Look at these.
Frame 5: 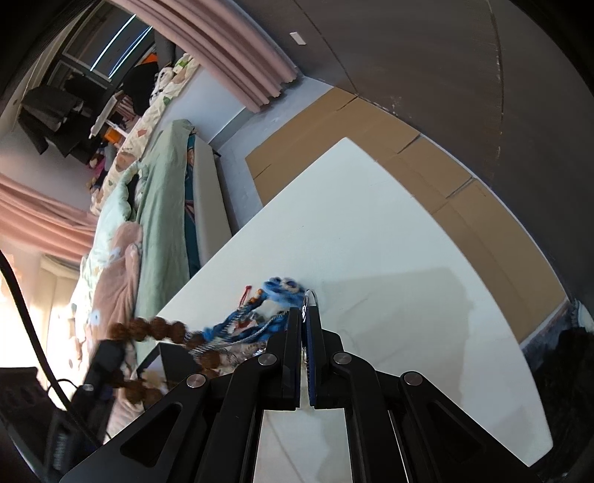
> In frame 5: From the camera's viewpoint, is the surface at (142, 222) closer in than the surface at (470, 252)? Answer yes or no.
No.
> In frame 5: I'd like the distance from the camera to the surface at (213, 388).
0.066 meters.
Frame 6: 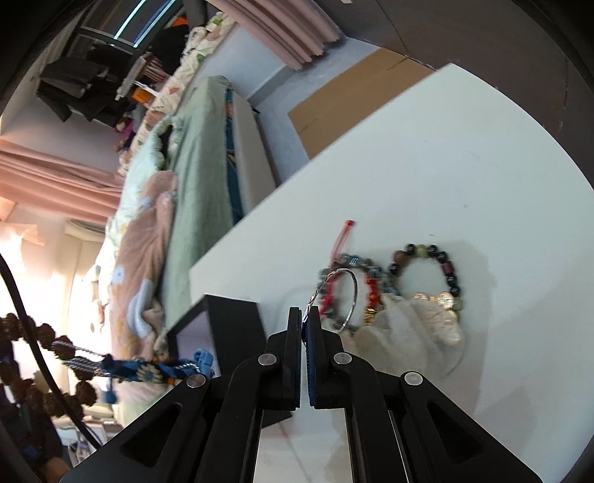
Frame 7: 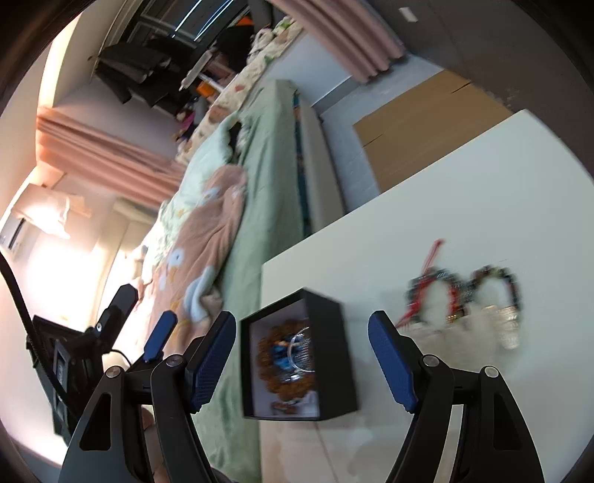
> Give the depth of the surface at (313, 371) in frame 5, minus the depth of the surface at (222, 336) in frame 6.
-0.090 meters.
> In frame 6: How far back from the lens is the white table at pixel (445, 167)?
0.127 meters.
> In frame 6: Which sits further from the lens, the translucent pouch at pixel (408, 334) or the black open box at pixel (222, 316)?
The black open box.
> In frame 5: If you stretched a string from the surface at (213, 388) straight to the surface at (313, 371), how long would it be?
0.036 meters.
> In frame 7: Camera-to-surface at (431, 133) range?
0.699 meters.
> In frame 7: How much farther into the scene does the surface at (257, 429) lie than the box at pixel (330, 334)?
0.058 meters.
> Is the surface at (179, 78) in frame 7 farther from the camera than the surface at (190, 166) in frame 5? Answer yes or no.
Yes.
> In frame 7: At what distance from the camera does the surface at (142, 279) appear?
1.201 meters.
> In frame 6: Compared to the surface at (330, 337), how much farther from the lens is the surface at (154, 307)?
0.290 meters.
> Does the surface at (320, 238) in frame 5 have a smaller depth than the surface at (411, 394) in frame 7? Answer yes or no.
No.
